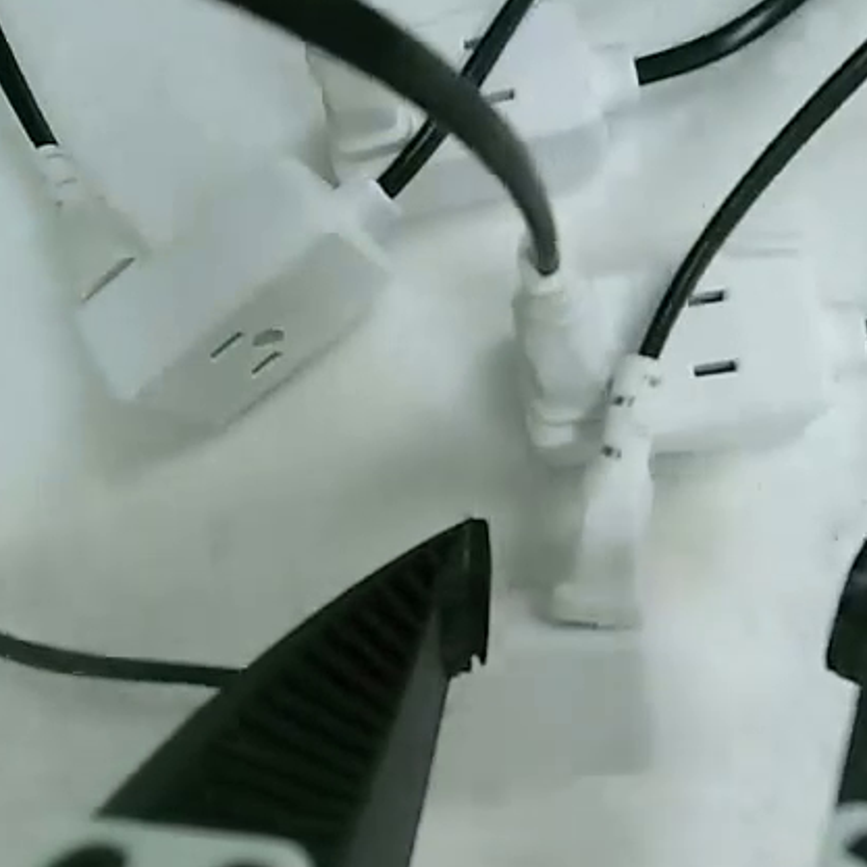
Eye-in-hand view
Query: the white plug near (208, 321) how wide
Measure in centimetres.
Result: 3.2
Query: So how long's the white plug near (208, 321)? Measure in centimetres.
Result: 5.4
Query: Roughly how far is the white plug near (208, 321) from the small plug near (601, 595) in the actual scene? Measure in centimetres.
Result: 7.7
